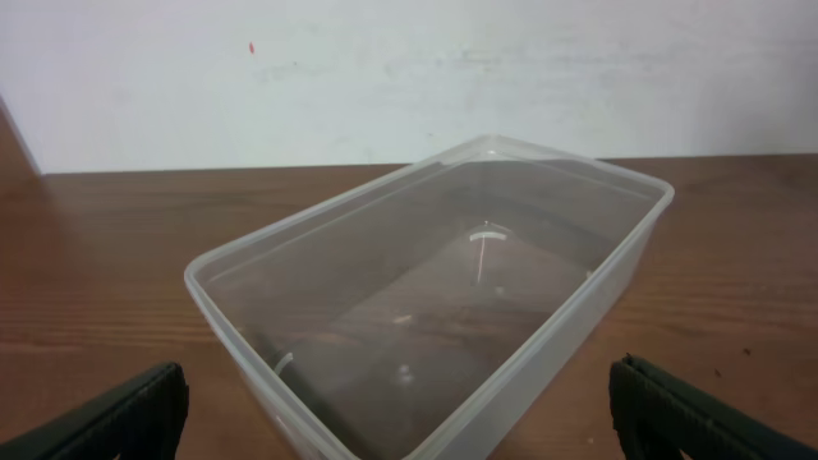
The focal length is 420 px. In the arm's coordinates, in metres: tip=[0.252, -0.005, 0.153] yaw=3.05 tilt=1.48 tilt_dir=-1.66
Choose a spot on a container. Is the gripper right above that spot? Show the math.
Container: at (486, 281)
Going straight down, the gripper lands: below the picture
Error right in the picture ~ 0.067 m
Error up in the picture ~ 0.238 m
Picture right, in the arm's axes = (cos(yaw), sin(yaw)) = (cos(3.05), sin(3.05)) = (-0.996, 0.091)
Picture up, in the arm's axes = (-sin(yaw), cos(yaw)) = (-0.091, -0.996)
Move = error right * picture right + error up * picture up = 0.067 * (-0.996, 0.091) + 0.238 * (-0.091, -0.996) = (-0.088, -0.231) m
Goal = tip + move = (0.252, -0.005) + (-0.088, -0.231) = (0.164, -0.236) m
Distance to move = sqrt((-0.088)**2 + (-0.231)**2) = 0.247 m
Lined up (within 0.02 m)? 0.247 >= 0.02, so no
